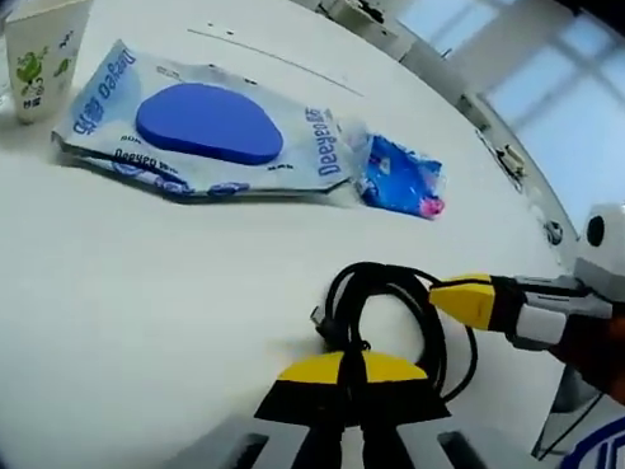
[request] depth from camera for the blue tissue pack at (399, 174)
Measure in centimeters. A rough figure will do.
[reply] about 27 cm
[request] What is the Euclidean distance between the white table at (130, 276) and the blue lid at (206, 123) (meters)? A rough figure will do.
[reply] about 0.11 m
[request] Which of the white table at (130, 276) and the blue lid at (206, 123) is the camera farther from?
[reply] the blue lid
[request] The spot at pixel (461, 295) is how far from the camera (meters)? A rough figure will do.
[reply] about 0.14 m
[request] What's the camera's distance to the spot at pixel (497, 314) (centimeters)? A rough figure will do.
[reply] about 13 cm
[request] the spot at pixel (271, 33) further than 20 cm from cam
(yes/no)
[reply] yes
